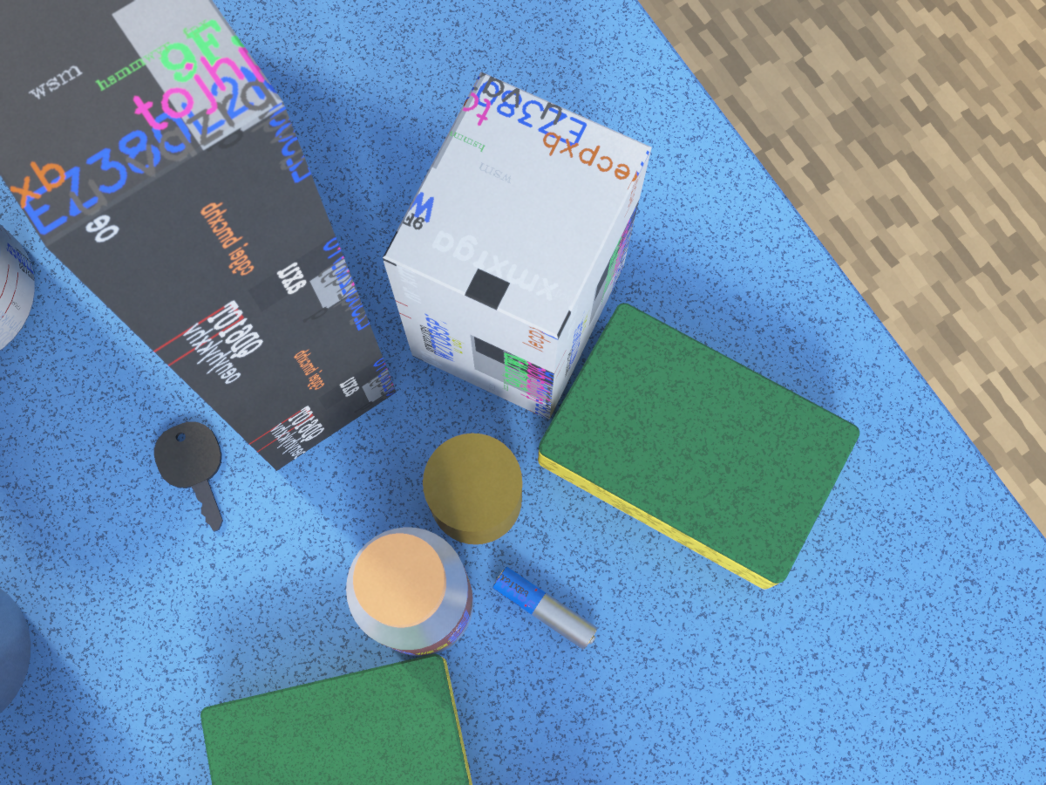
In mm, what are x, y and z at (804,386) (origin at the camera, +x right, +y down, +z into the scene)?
(118, -2, 559)

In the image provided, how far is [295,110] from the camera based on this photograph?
1.925 feet

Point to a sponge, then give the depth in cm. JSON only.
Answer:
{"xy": [697, 447], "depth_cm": 52.0}

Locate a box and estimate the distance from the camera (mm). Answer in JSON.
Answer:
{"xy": [187, 209], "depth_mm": 305}

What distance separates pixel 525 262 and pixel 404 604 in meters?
0.12

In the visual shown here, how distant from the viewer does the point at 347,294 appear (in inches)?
16.47

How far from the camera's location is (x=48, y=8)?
0.29m

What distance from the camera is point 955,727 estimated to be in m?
0.53

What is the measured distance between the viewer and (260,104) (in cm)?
28.8

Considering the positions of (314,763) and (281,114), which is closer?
(281,114)

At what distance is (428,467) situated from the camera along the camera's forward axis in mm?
509

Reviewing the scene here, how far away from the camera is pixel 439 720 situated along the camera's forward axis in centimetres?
49.7

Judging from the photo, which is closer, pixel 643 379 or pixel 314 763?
pixel 314 763

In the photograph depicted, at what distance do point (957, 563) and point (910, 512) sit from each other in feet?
0.09

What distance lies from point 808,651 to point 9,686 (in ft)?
1.02

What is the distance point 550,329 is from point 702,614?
0.17 metres

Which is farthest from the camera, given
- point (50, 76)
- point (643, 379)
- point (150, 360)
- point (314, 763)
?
point (150, 360)

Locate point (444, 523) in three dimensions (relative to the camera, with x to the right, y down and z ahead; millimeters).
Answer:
(-30, 50, 507)

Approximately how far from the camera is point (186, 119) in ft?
0.94
